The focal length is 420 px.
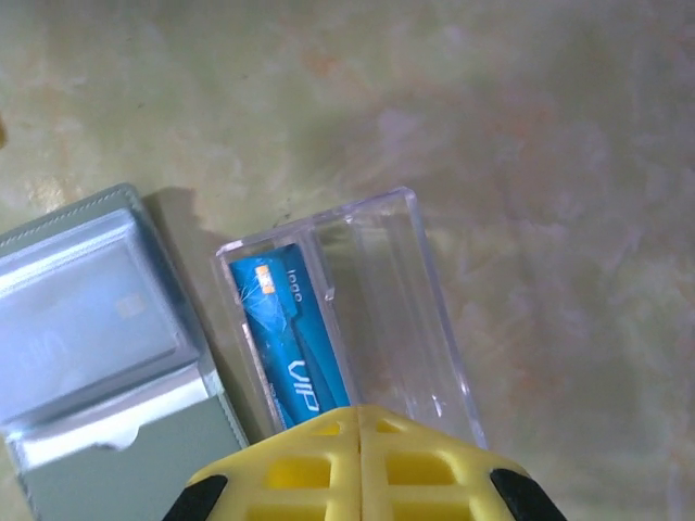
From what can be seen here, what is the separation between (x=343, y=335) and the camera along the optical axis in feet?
0.629

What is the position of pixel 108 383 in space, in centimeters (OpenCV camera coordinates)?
(-10.6, 5.4, 18.3)

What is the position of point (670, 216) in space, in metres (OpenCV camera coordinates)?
(0.144, -0.020, 0.188)

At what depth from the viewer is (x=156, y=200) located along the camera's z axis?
187 millimetres

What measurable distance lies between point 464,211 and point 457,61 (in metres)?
0.065

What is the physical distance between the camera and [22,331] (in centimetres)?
17.9

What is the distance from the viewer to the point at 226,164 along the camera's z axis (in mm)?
186

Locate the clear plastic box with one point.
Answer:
[424, 315]

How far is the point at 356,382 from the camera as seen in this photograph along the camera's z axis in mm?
192

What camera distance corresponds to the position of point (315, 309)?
0.153 m

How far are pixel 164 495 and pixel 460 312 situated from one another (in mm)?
158

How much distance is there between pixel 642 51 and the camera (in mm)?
183

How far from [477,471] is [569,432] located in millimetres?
165

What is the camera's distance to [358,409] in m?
0.087

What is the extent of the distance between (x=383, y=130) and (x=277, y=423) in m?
0.141
